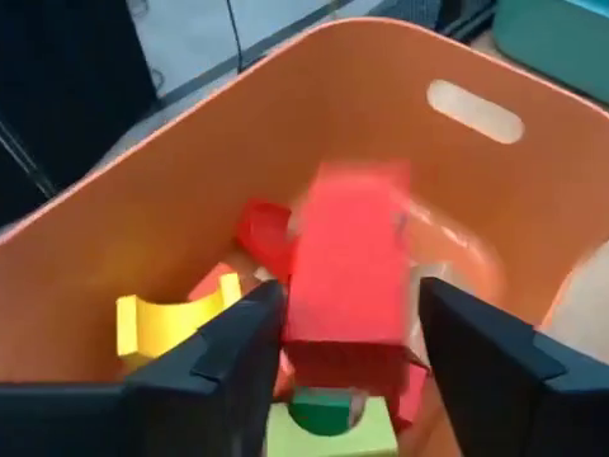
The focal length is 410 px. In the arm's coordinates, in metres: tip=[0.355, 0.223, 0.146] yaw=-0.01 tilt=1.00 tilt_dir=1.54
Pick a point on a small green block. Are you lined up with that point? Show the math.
Small green block: at (377, 438)
Spot straight below the gripper: (325, 410)
Gap right in the image ≈ 0.024 m
Gap up in the image ≈ -0.012 m
Image right, in the arm's axes = (cos(yaw), sin(yaw)) = (cos(-0.01), sin(-0.01)) = (1.000, -0.010)
Image up, in the arm's axes = (-sin(yaw), cos(yaw)) = (0.010, 1.000)
Move = gap right × image right + gap up × image up = 0.024 × (1.000, -0.010) + (-0.012) × (0.010, 1.000) = (0.024, -0.012) m
Goal = tip + move = (0.355, 0.223) + (0.024, -0.012) = (0.379, 0.211) m
Length of the move = √(0.024² + (-0.012)²) = 0.027 m
Lined up (within 0.02 m)? 0.027 ≥ 0.02, so no
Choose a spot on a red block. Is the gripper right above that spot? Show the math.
Red block: at (264, 240)
Spot straight below the gripper: (325, 410)
Gap right in the image ≈ -0.035 m
Gap up in the image ≈ 0.092 m
Image right, in the arm's axes = (cos(yaw), sin(yaw)) = (cos(-0.01), sin(-0.01)) = (1.000, -0.010)
Image up, in the arm's axes = (-sin(yaw), cos(yaw)) = (0.010, 1.000)
Move = gap right × image right + gap up × image up = -0.035 × (1.000, -0.010) + 0.092 × (0.010, 1.000) = (-0.034, 0.092) m
Goal = tip + move = (0.355, 0.223) + (-0.034, 0.092) = (0.321, 0.315) m
Length of the move = √((-0.034)² + 0.092²) = 0.098 m
Lined up (within 0.02 m)? 0.098 ≥ 0.02, so no
